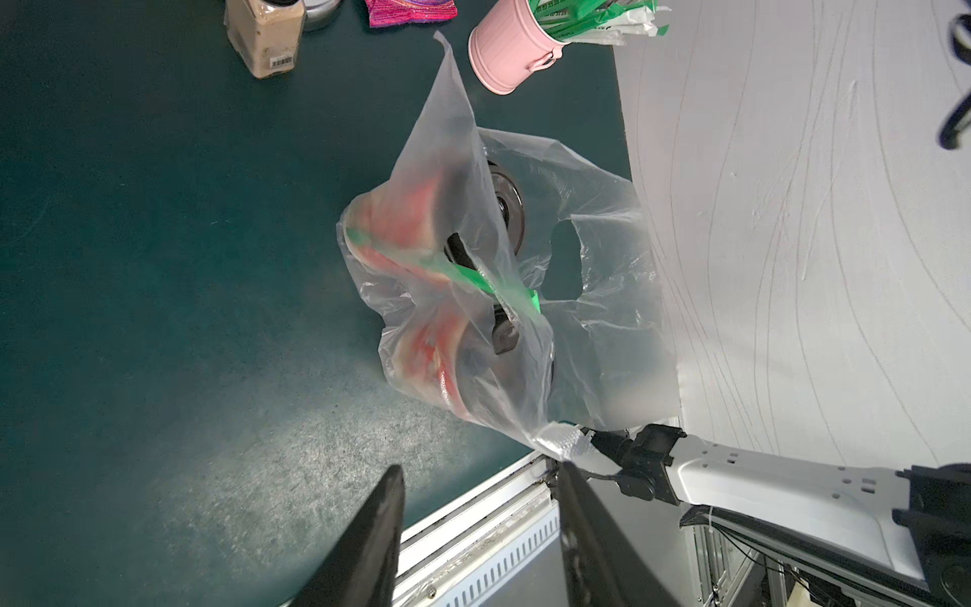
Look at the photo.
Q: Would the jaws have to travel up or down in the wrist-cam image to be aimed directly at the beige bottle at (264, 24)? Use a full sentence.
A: Aiming the end effector at the beige bottle at (264, 24) requires, in the camera image, a move up.
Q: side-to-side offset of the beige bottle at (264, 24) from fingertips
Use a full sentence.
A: The left/right displacement of the beige bottle at (264, 24) relative to the tool tip is 0.165 m to the left.
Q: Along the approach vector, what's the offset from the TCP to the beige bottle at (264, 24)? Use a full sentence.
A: The along-axis distance from the fingertips to the beige bottle at (264, 24) works out to 0.257 m.
